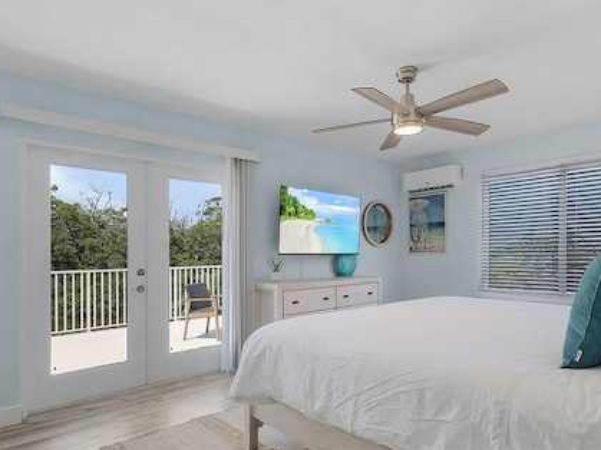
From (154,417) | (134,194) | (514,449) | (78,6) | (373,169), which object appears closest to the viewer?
(514,449)

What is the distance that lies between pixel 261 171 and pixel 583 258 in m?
3.40

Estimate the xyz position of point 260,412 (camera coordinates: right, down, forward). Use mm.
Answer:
(-227, 1086, 2297)

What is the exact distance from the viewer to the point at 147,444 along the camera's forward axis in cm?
247

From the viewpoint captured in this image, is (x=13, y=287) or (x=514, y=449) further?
(x=13, y=287)

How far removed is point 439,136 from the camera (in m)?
4.36

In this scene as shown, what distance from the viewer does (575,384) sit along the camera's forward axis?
3.79 ft

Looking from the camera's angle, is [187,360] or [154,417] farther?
[187,360]

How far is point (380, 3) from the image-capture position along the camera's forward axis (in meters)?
2.08

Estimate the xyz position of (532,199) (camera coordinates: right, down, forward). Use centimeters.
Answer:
(254, -27, 428)

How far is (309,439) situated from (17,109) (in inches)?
113

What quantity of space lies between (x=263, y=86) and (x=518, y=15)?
1.77 meters

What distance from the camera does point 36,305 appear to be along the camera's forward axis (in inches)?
124

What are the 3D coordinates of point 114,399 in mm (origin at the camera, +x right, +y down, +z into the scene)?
(-1487, 1409, 3293)

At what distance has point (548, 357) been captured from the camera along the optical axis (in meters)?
1.44

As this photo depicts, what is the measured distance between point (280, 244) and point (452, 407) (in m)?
3.16

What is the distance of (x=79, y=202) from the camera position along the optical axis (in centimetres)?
340

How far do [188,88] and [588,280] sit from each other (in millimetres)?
2954

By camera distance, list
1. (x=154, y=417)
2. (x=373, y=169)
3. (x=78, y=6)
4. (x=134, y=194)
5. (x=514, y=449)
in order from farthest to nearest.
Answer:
(x=373, y=169) > (x=134, y=194) > (x=154, y=417) > (x=78, y=6) > (x=514, y=449)

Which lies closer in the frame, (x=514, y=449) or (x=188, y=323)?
(x=514, y=449)

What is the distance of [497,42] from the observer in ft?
7.87

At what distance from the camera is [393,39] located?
2403 millimetres

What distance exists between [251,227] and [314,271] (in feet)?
3.44
